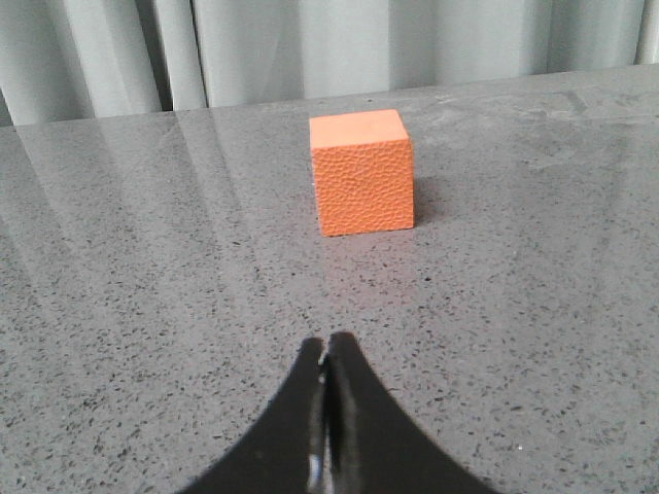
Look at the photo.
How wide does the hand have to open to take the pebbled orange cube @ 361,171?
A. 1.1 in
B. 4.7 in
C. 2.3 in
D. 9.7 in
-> C
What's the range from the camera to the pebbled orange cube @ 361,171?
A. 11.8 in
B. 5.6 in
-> A
